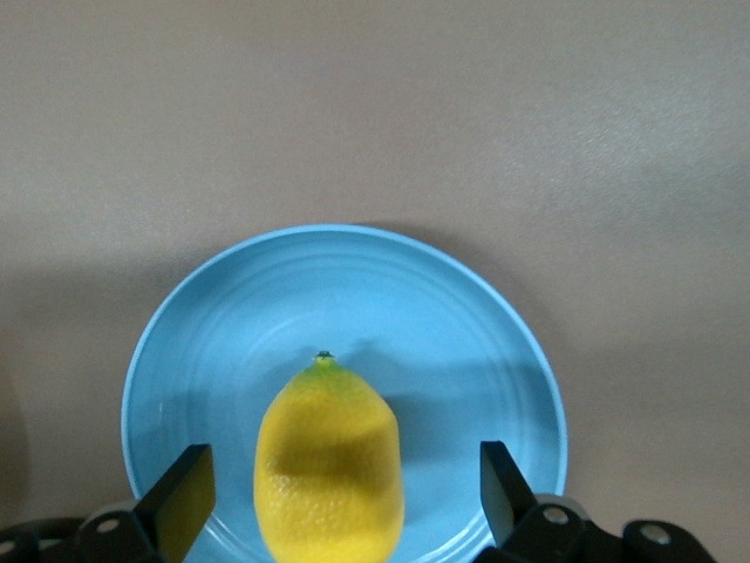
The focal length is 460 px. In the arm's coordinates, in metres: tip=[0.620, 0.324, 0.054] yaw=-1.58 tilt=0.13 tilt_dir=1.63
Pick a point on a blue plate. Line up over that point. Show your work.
Blue plate: at (404, 316)
Where the gripper would land: (349, 443)
Error right in the picture ~ 0.018 m
Error up in the picture ~ 0.040 m
Picture right, in the arm's axes = (cos(yaw), sin(yaw)) = (cos(-1.58), sin(-1.58)) = (-0.009, -1.000)
Picture up, in the arm's axes = (-sin(yaw), cos(yaw)) = (1.000, -0.009)
Move = error right * picture right + error up * picture up = 0.018 * (-0.009, -1.000) + 0.040 * (1.000, -0.009) = (0.040, -0.018) m
Target = tip + move = (0.620, 0.324) + (0.040, -0.018) = (0.660, 0.306) m
Distance to move = sqrt(0.040**2 + (-0.018)**2) = 0.044 m
Already lined up (within 0.02 m)? 0.044 >= 0.02, so no
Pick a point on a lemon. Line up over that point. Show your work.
Lemon: at (329, 486)
Where the gripper would land: (349, 443)
Error right in the picture ~ -0.007 m
Error up in the picture ~ -0.012 m
Picture right, in the arm's axes = (cos(yaw), sin(yaw)) = (cos(-1.58), sin(-1.58)) = (-0.009, -1.000)
Picture up, in the arm's axes = (-sin(yaw), cos(yaw)) = (1.000, -0.009)
Move = error right * picture right + error up * picture up = -0.007 * (-0.009, -1.000) + (-0.012) * (1.000, -0.009) = (-0.012, 0.007) m
Target = tip + move = (0.620, 0.324) + (-0.012, 0.007) = (0.608, 0.331) m
Distance to move = sqrt((-0.012)**2 + 0.007**2) = 0.014 m
Already lined up (within 0.02 m)? 0.014 < 0.02, so yes
